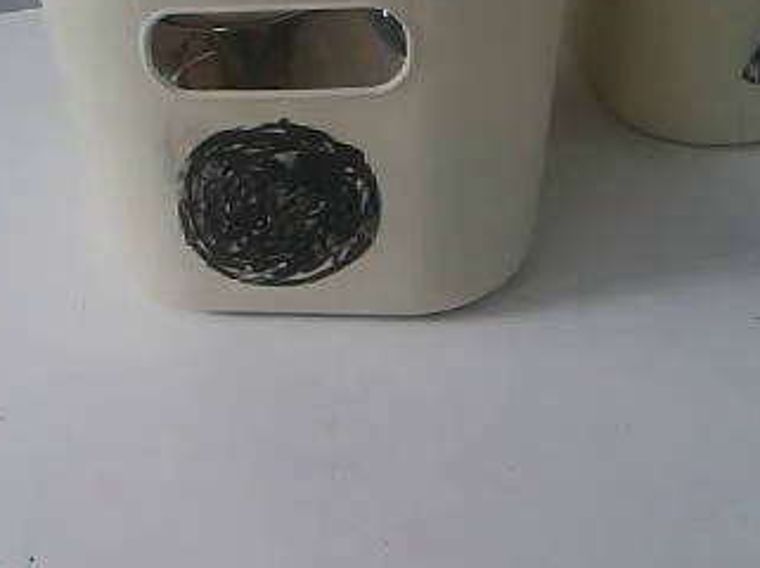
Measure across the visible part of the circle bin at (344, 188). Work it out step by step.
Actual span ≈ 15.9 cm
Edge pixels: (67, 85), (552, 85)
Apparent span = 552 - 67 = 485 px
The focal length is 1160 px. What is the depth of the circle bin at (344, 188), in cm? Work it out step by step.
Depth = focal length × actual span / apparent span = 1160 × 15.9 / 485 = 38.0 cm
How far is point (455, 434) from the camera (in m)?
0.387
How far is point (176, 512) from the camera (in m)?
0.371
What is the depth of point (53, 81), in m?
0.644
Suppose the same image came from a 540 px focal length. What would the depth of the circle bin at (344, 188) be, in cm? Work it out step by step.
Depth = focal length × actual span / apparent span = 540 × 15.9 / 485 = 17.7 cm
